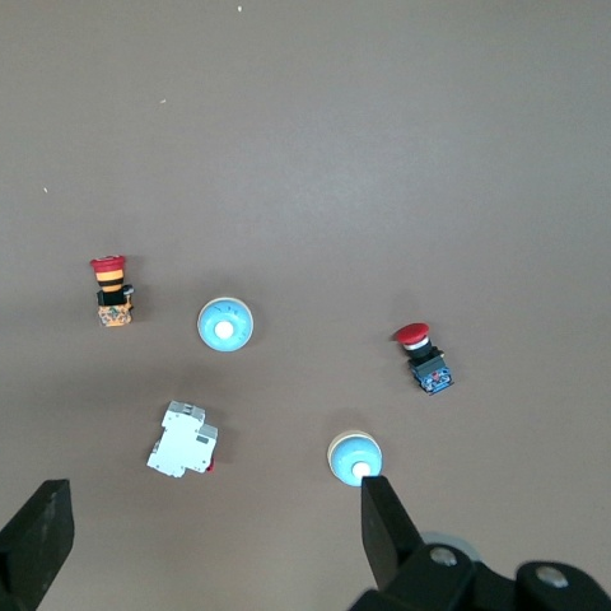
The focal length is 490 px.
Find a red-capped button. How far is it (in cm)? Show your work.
Position in the image: (414, 334)
Endpoints: (396, 339), (427, 328)
Size in pixels = √((427 - 396)² + (339 - 328)²) = 33 px
Actual size ≈ 3.6 cm
Depth = focal length · actual size / size in pixels = 490 · 3.6 / 33 = 53.5 cm
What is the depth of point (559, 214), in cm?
56.0
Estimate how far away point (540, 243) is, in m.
0.56
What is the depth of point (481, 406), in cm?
59.7
